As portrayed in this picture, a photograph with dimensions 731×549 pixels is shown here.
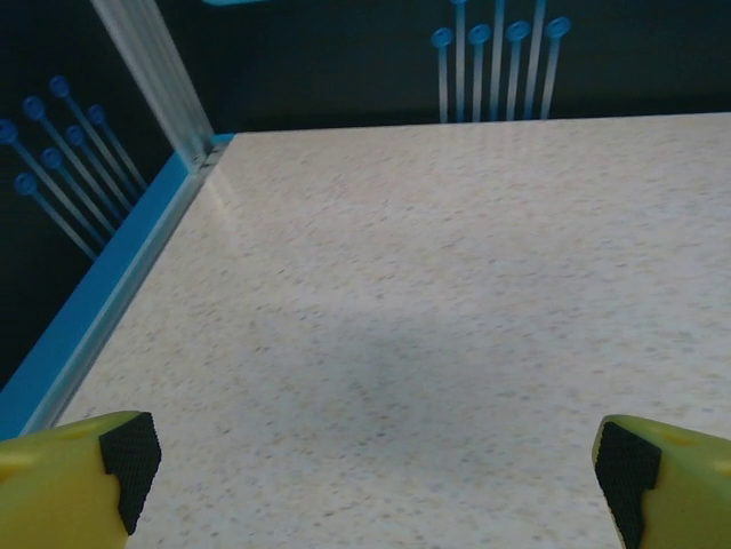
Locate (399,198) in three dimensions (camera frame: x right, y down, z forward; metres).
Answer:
(0.032, -0.072, 0.427)

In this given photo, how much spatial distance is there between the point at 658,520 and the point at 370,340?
258 millimetres

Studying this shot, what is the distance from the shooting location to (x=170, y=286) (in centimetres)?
39.7

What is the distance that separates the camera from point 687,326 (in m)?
0.296

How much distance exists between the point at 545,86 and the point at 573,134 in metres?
0.064

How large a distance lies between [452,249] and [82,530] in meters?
0.330

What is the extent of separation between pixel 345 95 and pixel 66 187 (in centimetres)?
30.5

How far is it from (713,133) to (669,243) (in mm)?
164

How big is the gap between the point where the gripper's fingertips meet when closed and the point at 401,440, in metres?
0.197

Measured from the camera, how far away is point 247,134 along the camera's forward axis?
1.809 feet

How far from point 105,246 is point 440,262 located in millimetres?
347

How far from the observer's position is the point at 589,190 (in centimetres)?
39.5

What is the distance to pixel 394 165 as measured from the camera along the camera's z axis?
18.27 inches

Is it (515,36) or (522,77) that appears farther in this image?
(522,77)

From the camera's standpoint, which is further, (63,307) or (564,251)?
(63,307)

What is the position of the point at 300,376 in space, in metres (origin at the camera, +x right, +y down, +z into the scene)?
(-0.046, 0.073, 0.317)

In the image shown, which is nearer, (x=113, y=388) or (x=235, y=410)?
(x=235, y=410)

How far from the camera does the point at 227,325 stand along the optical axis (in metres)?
0.357

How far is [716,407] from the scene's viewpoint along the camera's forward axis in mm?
260

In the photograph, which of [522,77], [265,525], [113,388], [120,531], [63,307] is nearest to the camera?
[120,531]

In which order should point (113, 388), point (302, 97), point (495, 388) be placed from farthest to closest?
1. point (302, 97)
2. point (113, 388)
3. point (495, 388)

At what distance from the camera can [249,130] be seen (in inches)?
22.65

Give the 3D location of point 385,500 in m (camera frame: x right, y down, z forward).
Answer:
(0.012, 0.130, 0.255)

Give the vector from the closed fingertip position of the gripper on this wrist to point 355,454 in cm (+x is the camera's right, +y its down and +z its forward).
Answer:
(-0.7, 7.7, 18.1)

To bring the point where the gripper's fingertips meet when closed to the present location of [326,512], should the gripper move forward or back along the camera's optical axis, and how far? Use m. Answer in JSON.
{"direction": "forward", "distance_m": 0.162}

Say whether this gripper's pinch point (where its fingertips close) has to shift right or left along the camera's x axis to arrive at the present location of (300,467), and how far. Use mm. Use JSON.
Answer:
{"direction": "left", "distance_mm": 41}

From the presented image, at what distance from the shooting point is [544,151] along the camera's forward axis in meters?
0.441
